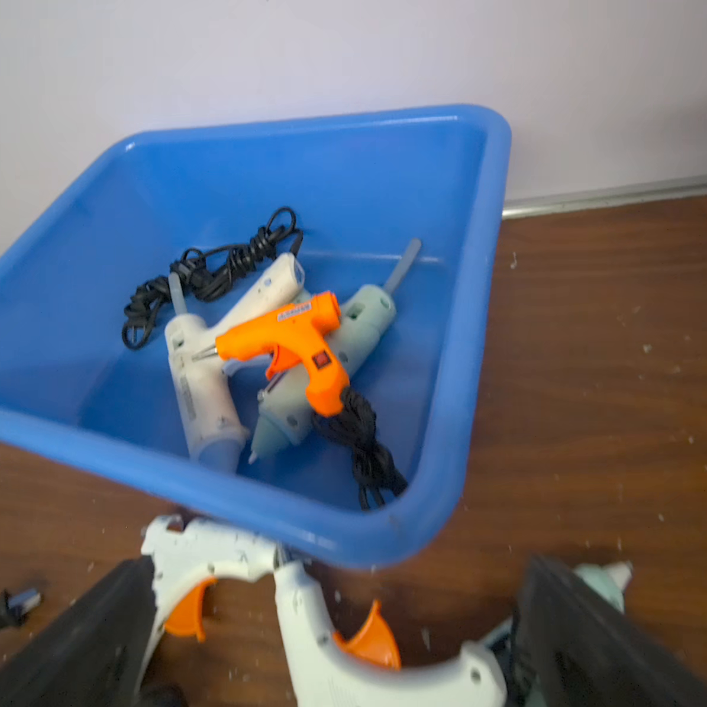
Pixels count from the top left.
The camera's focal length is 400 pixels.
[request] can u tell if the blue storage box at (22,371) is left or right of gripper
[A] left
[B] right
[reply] [A]
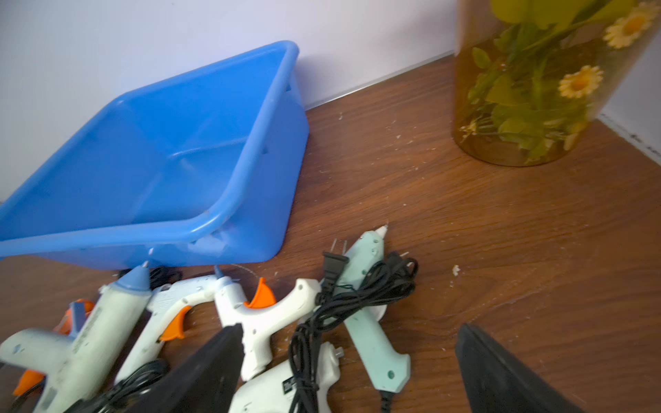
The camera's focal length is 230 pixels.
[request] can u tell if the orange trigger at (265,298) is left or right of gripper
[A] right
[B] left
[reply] [B]
